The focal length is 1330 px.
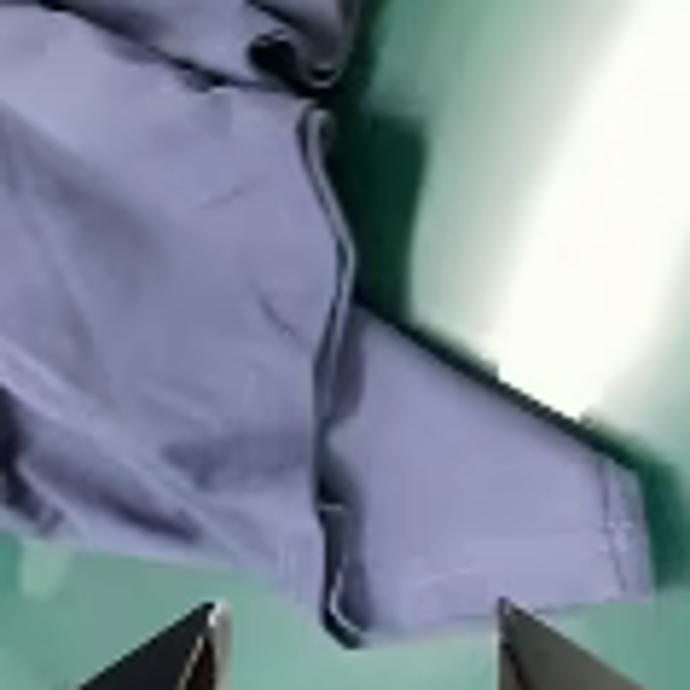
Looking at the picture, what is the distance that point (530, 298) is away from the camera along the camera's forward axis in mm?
356

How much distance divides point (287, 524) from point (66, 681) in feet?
0.472

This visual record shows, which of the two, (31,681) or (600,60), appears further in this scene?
(31,681)

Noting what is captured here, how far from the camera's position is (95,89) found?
376 mm

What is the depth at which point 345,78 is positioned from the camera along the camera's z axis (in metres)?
0.374

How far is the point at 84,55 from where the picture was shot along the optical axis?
1.233 feet

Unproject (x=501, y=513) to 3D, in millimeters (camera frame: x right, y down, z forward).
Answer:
(43, 46, 361)

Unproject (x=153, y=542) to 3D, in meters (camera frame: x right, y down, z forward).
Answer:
(-0.060, 0.062, 0.414)

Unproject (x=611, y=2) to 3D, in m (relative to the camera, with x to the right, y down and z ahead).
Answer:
(0.065, -0.083, 0.335)

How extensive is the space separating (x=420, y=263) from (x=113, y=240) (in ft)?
0.292

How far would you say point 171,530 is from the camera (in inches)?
16.31

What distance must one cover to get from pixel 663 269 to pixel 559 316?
30mm

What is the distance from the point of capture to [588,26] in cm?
33.9

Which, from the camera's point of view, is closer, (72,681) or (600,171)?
(600,171)

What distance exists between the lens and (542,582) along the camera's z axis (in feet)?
1.187

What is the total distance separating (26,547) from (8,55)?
0.587 feet

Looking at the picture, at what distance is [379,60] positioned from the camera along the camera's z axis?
0.368m

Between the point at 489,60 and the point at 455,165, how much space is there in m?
0.028

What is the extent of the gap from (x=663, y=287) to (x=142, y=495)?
0.178m

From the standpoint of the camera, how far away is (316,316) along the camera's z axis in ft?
1.180
